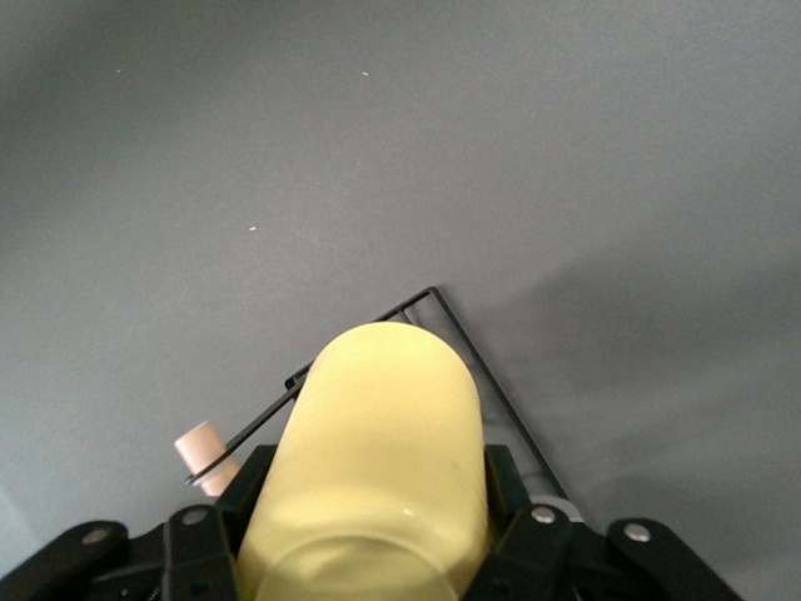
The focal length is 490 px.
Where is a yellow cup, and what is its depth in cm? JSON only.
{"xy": [371, 512], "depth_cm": 10.7}
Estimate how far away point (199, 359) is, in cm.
37.9
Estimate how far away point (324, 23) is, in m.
0.309
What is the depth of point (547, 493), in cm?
33.5
